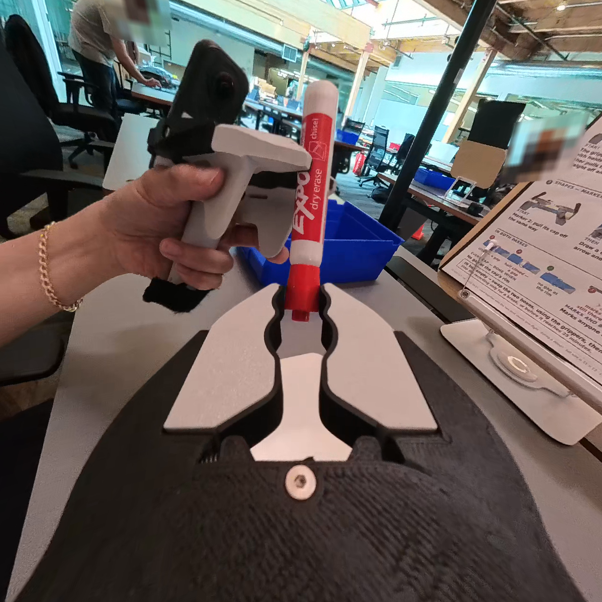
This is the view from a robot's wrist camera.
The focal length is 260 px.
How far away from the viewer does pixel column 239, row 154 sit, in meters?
Around 0.132 meters
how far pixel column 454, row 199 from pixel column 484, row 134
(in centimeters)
Around 42.7 centimeters
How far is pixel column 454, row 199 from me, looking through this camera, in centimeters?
Around 196.8 centimeters
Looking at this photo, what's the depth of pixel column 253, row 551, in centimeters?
Around 4.1 centimeters
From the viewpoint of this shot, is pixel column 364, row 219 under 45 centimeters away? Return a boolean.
False
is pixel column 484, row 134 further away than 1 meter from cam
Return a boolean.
True
